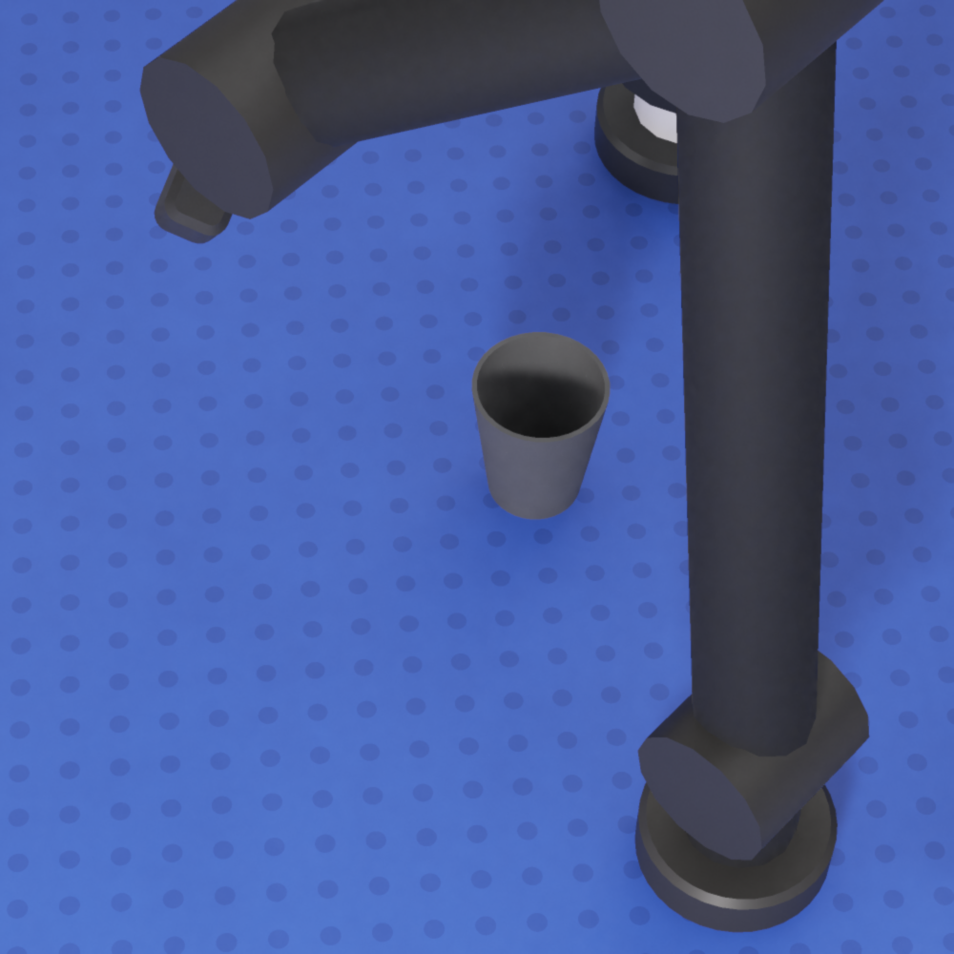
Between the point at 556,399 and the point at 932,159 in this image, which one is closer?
the point at 556,399

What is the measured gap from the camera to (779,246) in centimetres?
111.8

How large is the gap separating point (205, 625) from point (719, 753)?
1.166 feet

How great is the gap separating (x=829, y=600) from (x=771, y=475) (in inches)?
16.05

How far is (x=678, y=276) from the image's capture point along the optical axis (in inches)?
69.19

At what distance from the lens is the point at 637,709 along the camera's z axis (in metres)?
1.571

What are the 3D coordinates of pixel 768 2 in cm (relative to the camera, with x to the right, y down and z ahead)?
(10.5, -17.1, 99.9)

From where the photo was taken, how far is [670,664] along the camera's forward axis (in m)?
1.589

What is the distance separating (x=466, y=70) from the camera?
1112mm

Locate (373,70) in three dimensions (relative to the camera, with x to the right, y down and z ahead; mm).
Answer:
(-43, -167, 1139)

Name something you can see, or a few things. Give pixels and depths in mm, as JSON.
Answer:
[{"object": "cup", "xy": [538, 404], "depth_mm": 1648}]

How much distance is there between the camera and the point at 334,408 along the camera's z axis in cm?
169.0

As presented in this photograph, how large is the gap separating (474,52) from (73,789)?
1.938 ft

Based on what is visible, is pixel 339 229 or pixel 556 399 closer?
pixel 556 399

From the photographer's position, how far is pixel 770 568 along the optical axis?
1273mm

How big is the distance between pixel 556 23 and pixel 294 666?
0.597 meters

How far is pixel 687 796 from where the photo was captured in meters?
1.418

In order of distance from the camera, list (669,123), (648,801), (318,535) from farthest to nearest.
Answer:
(669,123)
(318,535)
(648,801)
